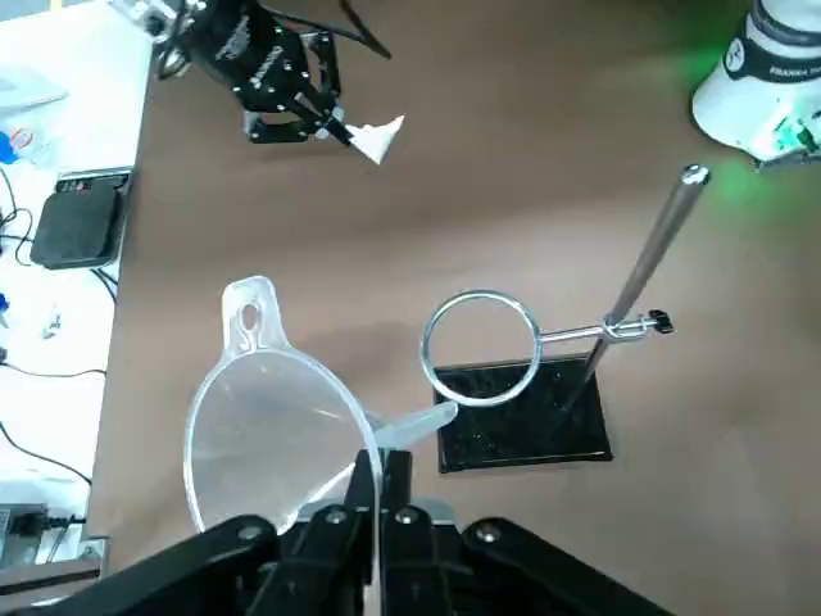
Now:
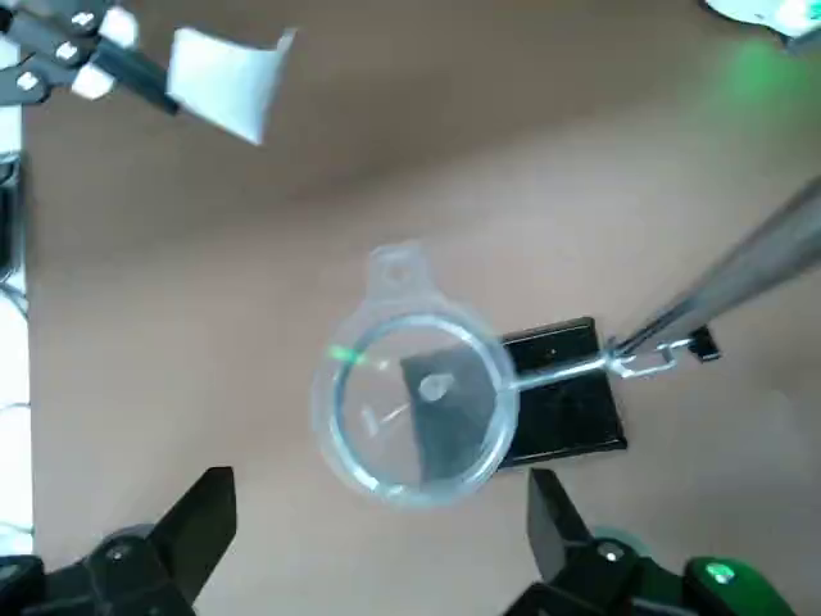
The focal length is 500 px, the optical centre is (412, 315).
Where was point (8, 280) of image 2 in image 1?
[105, 268]
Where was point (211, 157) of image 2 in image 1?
[293, 190]
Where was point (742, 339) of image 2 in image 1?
[710, 383]
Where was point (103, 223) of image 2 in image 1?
[194, 231]
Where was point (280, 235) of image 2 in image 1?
[343, 259]
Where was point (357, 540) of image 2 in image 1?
hidden
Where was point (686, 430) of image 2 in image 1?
[661, 452]
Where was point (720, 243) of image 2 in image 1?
[698, 307]
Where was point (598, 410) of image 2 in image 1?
[590, 426]
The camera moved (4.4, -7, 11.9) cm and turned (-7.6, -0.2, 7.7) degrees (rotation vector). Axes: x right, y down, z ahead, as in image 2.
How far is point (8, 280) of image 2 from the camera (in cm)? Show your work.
In image 1: (105, 268)
Lens distortion: small
With the camera's turn undone = (105, 268) rotated by (7.6, 0.2, -7.7) degrees = (94, 243)
Parallax in x = 94 − 8 = 86 px
Pixels from centre = 94 − 412 = -318 px
Depth = (focal length × move right − pixels from centre × move ahead) / parallax = (500 × 4.4 − (-318) × 11.9) / 86 = (2200 − (-3784.2)) / 86 = 5984.2 / 86 = 69.6 cm
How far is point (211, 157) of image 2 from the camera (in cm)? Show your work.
In image 1: (293, 190)
Lens distortion: small
With the camera's turn undone = (293, 190) rotated by (7.6, 0.2, -7.7) degrees = (269, 135)
Parallax in x = 269 − 211 = 58 px
Pixels from centre = 269 − 412 = -143 px
Depth = (focal length × move right − pixels from centre × move ahead) / parallax = (500 × 4.4 − (-143) × 11.9) / 58 = (2200 − (-1701.7)) / 58 = 3901.7 / 58 = 67.3 cm
